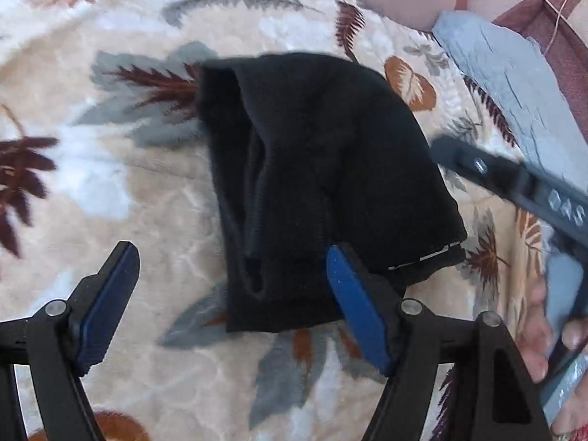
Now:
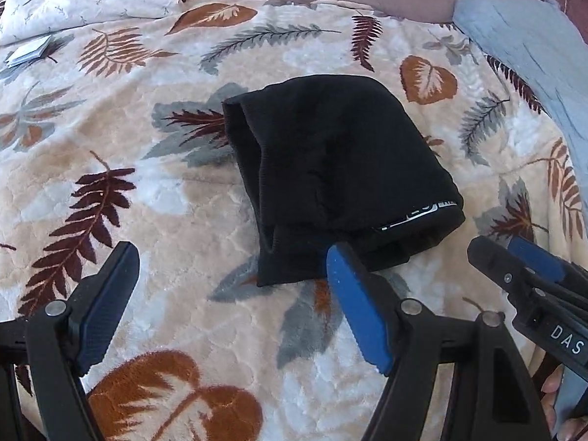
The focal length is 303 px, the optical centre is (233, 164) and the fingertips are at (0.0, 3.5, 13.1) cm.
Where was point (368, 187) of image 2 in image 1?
[380, 212]
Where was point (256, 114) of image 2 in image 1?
[256, 93]
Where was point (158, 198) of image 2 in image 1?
[87, 189]
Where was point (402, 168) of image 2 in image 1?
[417, 193]
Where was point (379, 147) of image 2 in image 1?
[393, 161]
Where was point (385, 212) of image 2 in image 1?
[395, 247]
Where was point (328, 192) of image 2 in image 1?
[334, 212]
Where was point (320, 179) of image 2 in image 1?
[327, 193]
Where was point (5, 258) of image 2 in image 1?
out of view
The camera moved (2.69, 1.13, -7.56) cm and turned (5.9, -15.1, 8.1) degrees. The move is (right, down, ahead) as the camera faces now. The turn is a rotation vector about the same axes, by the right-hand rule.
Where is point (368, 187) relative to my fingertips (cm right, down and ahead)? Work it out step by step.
In image 1: (380, 212)
Lens distortion: noticeable, but triangulation still works here
Corrected for the turn = (380, 212) rotated by (-5.9, 15.1, -8.1) degrees = (510, 225)
Parallax in x = 510 − 368 = 142 px
Pixels from centre = 510 − 233 = 277 px
Depth = (focal length × move right − pixels from centre × move ahead) ÷ parallax = (303 × 2.69 − 277 × (-7.56)) ÷ 142 = (815.07 − (-2094.12)) ÷ 142 = 2909.19 ÷ 142 = 20.5 cm
Right of the camera ≈ 9.8 cm
Down from the camera ≈ 1.6 cm
From the fingertips = (right, down, depth) − fingertips = (9.8, 1.6, 20.5) − (0.0, 3.5, 13.1) = (9.8, -1.9, 7.4) cm
Between the fingers? no
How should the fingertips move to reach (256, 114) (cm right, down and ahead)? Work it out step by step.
In image 1: (256, 93)
Lens distortion: small
Corrected for the turn = (256, 93) rotated by (-5.9, 15.1, -8.1) degrees = (330, 114)
Parallax in x = 330 − 256 = 74 px
Pixels from centre = 330 − 233 = 97 px
Depth = (focal length × move right − pixels from centre × move ahead) ÷ parallax = (303 × 2.69 − 97 × (-7.56)) ÷ 74 = (815.07 − (-733.32)) ÷ 74 = 1548.39 ÷ 74 = 20.9 cm
Right of the camera = (x − centre x) × depth ÷ focal length = (256 − 233) × 20.9 ÷ 303 = 1.6 cm
Down from the camera = (y − centre y) × depth ÷ focal length = (114 − 164) × 20.9 ÷ 303 = -3.4 cm
From the fingertips = (right, down, depth) − fingertips = (1.6, -3.4, 20.9) − (0.0, 3.5, 13.1) = (1.6, -6.9, 7.8) cm
Between the fingers? no
